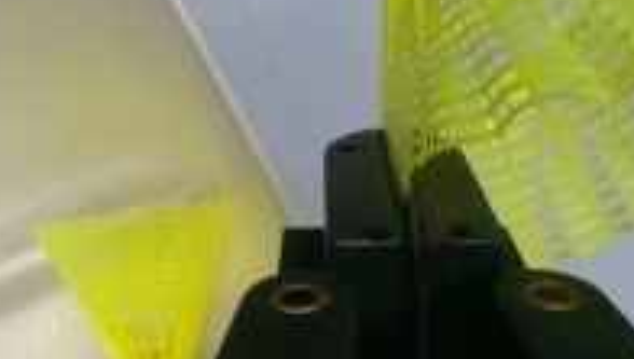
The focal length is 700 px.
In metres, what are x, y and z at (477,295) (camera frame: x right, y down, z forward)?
(0.020, 0.014, 0.085)

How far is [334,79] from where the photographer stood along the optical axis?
11.72 inches

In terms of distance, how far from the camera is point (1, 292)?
26.4cm

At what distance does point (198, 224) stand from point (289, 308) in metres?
0.160

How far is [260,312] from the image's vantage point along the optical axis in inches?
3.03

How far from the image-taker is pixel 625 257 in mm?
273

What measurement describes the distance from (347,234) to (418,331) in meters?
0.015

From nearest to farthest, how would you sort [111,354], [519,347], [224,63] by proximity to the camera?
[519,347] < [111,354] < [224,63]

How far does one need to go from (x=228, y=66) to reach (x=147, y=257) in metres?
0.101

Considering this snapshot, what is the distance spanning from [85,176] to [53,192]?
0.014 metres

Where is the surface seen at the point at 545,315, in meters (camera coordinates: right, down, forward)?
(0.025, 0.015, 0.074)

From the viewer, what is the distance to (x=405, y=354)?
8.9 cm

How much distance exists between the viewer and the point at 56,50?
0.217 metres

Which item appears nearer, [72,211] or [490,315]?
[490,315]

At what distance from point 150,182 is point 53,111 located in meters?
0.052

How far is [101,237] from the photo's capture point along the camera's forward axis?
23.0cm

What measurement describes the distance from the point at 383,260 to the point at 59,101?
18.0 centimetres

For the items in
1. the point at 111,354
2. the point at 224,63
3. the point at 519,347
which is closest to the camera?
the point at 519,347

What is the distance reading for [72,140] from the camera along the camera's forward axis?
0.258 meters

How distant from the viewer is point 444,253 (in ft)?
0.278

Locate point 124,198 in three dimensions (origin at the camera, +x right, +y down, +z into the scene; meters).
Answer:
(-0.075, 0.008, 0.278)

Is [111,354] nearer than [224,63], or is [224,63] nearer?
[111,354]

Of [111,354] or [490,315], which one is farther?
[111,354]
